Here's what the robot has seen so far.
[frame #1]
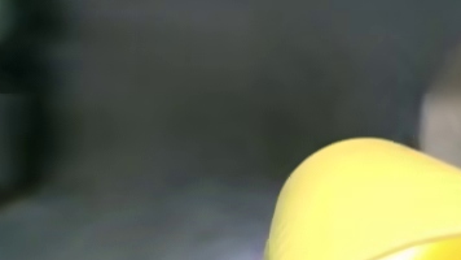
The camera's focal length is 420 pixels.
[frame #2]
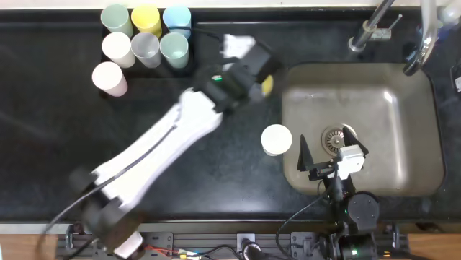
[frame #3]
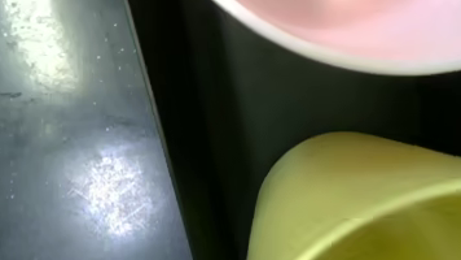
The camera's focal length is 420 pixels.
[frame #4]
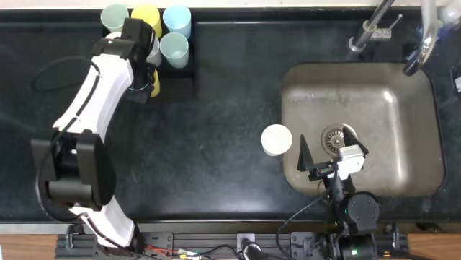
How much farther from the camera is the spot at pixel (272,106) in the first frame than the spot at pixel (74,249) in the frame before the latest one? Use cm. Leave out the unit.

14.9

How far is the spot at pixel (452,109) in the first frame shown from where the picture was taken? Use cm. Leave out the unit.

30.9

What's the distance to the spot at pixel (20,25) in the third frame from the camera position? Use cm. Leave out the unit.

13.6

